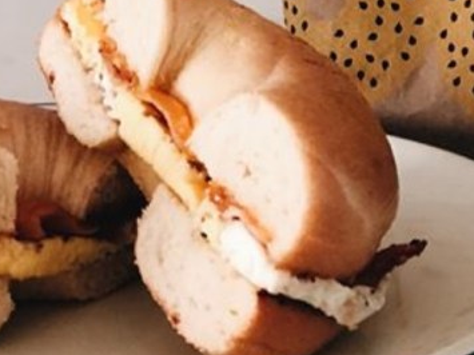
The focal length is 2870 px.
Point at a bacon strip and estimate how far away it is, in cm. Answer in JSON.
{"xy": [387, 262], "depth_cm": 74.5}
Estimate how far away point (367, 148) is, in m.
0.735
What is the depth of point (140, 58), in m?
0.759
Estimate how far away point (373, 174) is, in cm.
73.1
